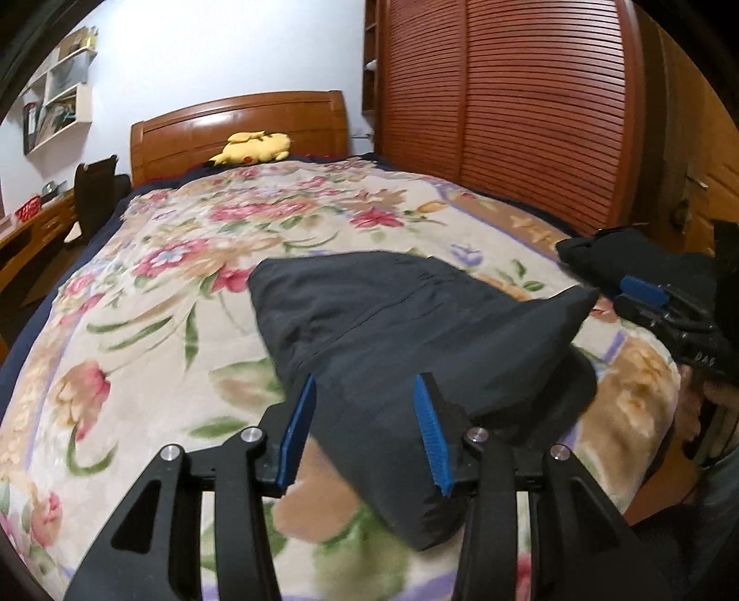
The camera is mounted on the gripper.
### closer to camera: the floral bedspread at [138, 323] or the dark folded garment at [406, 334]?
the dark folded garment

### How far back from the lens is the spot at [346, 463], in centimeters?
~17.3 centimeters

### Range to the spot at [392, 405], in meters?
~0.174 meters

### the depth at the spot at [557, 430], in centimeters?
~19.5 centimeters

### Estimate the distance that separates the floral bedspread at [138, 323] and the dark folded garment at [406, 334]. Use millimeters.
~425 millimeters

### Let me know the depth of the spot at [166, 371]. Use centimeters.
~28.5 centimeters

